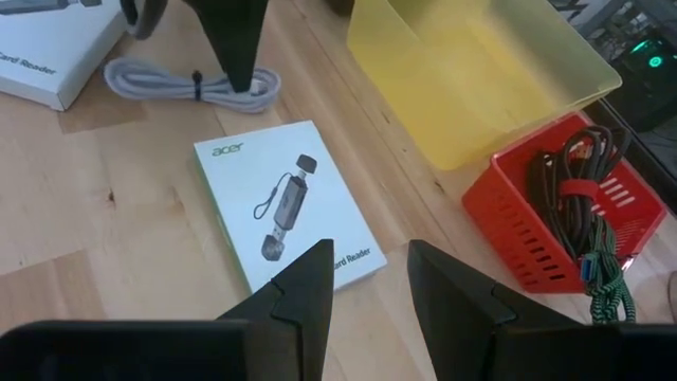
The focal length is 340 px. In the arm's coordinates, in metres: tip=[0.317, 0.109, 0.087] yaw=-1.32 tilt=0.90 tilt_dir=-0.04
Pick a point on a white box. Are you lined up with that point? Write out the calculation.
White box: pixel (255, 160)
Where the gripper would land if it went straight down: (292, 306)
Error right in the picture ≈ -0.033 m
Error up in the picture ≈ 0.085 m
Picture right, in the arm's axes = (cos(yaw), sin(yaw)) = (cos(-1.32), sin(-1.32)) = (0.248, -0.969)
Picture up, in the arm's axes = (-sin(yaw), cos(yaw)) = (0.969, 0.248)
Move = error right × picture right + error up × picture up = -0.033 × (0.248, -0.969) + 0.085 × (0.969, 0.248) = (0.074, 0.053) m
New position = tip + move = (0.317, 0.109) + (0.074, 0.053) = (0.391, 0.162) m
Length of the move = √(0.074² + 0.053²) = 0.091 m
Lined up (within 0.02 m)? 0.091 ≥ 0.02, so no
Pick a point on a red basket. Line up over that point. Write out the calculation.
Red basket: pixel (540, 262)
Where the gripper would land if it went straight down: (292, 306)
Error right in the picture ≈ 0.166 m
Error up in the picture ≈ 0.034 m
Picture right, in the arm's axes = (cos(yaw), sin(yaw)) = (cos(-1.32), sin(-1.32)) = (0.248, -0.969)
Picture up, in the arm's axes = (-sin(yaw), cos(yaw)) = (0.969, 0.248)
Move = error right × picture right + error up × picture up = 0.166 × (0.248, -0.969) + 0.034 × (0.969, 0.248) = (0.074, -0.152) m
New position = tip + move = (0.317, 0.109) + (0.074, -0.152) = (0.391, -0.043) m
Length of the move = √(0.074² + (-0.152)²) = 0.169 m
Lined up already (within 0.02 m)? 0.169 ≥ 0.02, so no
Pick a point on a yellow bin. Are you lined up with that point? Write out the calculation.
Yellow bin: pixel (480, 67)
Where the gripper would land if it went straight down: (292, 306)
Error right in the picture ≈ 0.209 m
Error up in the picture ≈ 0.287 m
Picture right, in the arm's axes = (cos(yaw), sin(yaw)) = (cos(-1.32), sin(-1.32)) = (0.248, -0.969)
Picture up, in the arm's axes = (-sin(yaw), cos(yaw)) = (0.969, 0.248)
Move = error right × picture right + error up × picture up = 0.209 × (0.248, -0.969) + 0.287 × (0.969, 0.248) = (0.330, -0.131) m
New position = tip + move = (0.317, 0.109) + (0.330, -0.131) = (0.647, -0.022) m
Length of the move = √(0.330² + (-0.131)²) = 0.355 m
Lined up (within 0.02 m)? 0.355 ≥ 0.02, so no
